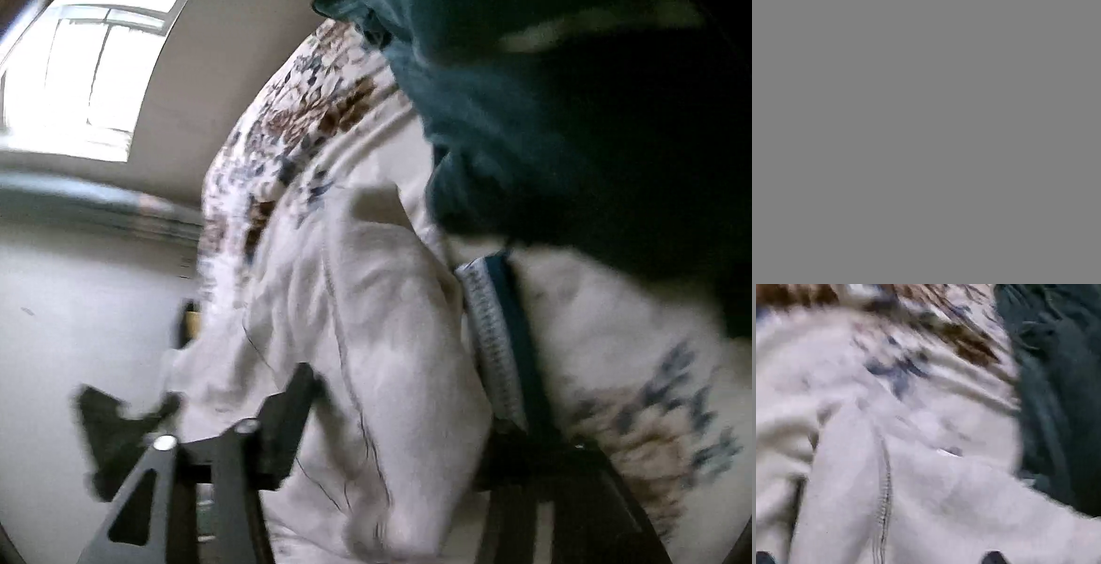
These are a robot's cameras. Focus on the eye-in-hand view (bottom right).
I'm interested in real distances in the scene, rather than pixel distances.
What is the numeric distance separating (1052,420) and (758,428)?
1.360ft

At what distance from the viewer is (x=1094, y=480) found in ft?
1.374

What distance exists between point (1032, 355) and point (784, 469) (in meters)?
0.455

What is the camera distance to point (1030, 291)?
2.043 ft

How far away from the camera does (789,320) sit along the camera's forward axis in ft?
1.179

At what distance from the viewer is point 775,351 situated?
0.327 meters

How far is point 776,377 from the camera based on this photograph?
31.2 centimetres

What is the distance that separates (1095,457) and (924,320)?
33.2 centimetres

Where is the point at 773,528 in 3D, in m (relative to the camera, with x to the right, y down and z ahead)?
(-0.136, 0.092, 0.243)

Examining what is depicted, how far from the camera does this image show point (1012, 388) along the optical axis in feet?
1.648

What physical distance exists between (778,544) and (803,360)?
8.21 inches

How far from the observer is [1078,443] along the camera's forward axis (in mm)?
451

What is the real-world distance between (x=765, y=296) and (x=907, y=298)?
8.87 inches

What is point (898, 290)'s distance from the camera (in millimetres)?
489

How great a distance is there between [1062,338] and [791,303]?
44.1 centimetres

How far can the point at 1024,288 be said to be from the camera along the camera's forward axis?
629 millimetres

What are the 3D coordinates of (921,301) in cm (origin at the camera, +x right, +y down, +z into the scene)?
(-0.6, -20.5, 49.9)

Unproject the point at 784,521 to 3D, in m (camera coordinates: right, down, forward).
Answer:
(-0.128, 0.086, 0.251)
